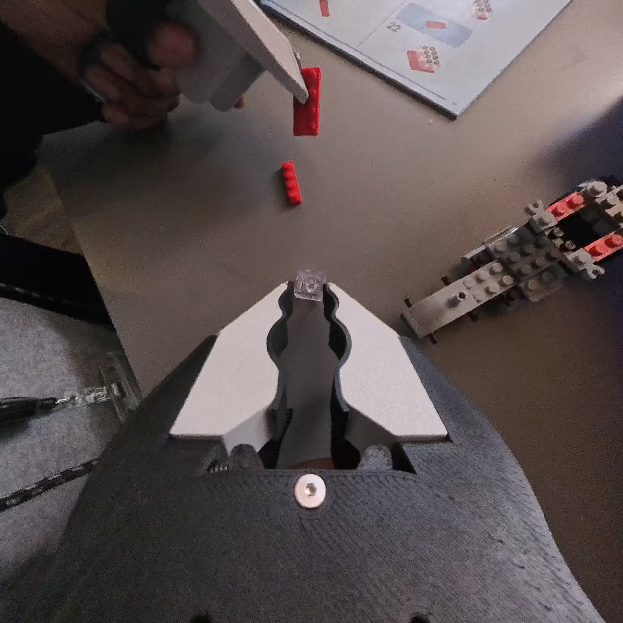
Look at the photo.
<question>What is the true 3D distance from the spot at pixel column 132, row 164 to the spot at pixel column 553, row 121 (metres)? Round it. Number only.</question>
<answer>0.29</answer>
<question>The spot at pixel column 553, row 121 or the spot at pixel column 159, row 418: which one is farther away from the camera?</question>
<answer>spot at pixel column 553, row 121</answer>
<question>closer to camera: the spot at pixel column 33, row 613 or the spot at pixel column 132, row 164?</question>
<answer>spot at pixel column 33, row 613</answer>
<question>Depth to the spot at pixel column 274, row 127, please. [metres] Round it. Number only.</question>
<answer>0.19</answer>
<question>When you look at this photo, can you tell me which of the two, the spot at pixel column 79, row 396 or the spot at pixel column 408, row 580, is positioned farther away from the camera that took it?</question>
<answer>spot at pixel column 79, row 396</answer>
